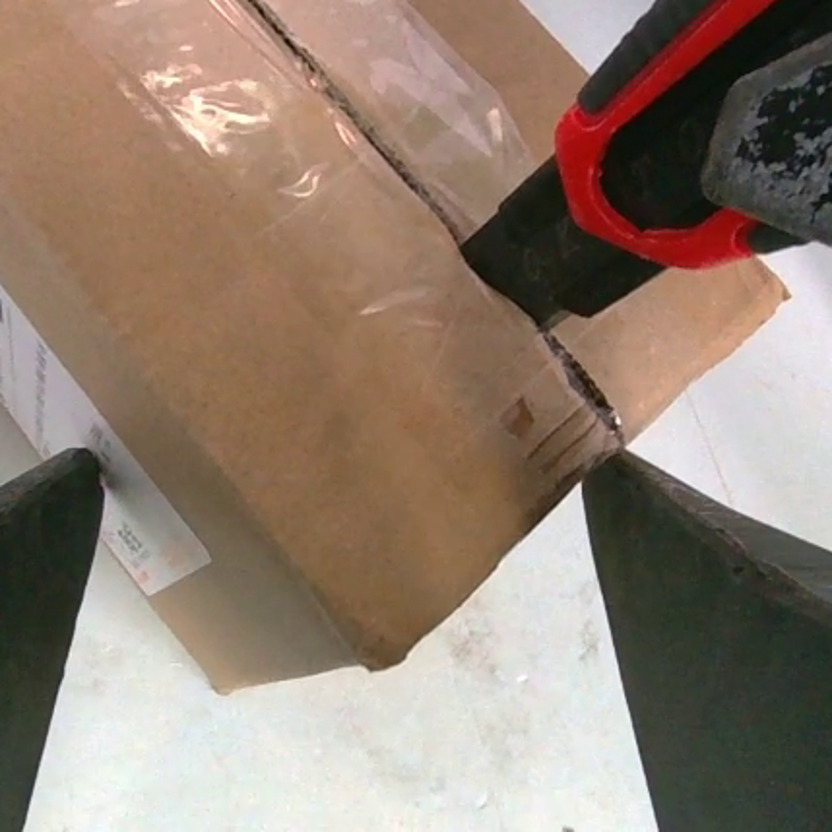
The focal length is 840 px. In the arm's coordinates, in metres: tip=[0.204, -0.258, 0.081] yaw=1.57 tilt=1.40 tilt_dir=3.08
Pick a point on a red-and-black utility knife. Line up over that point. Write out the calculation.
Red-and-black utility knife: pixel (672, 154)
Spot straight below the gripper: (341, 467)
Gap right in the image ≈ 0.008 m
Gap up in the image ≈ 0.008 m
Image right, in the arm's axes = (cos(yaw), sin(yaw)) = (cos(1.57), sin(1.57)) = (0.001, 1.000)
Image up, in the arm's axes = (-sin(yaw), cos(yaw)) = (-1.000, 0.001)
Move = gap right * image right + gap up * image up = 0.008 * (0.001, 1.000) + 0.008 * (-1.000, 0.001) = (-0.008, 0.008) m
Goal = tip + move = (0.204, -0.258) + (-0.008, 0.008) = (0.196, -0.250) m
Length of the move = sqrt((-0.008)^2 + 0.008^2) = 0.011 m
Lined up to begin with (within 0.02 m)? 0.011 < 0.02, so yes
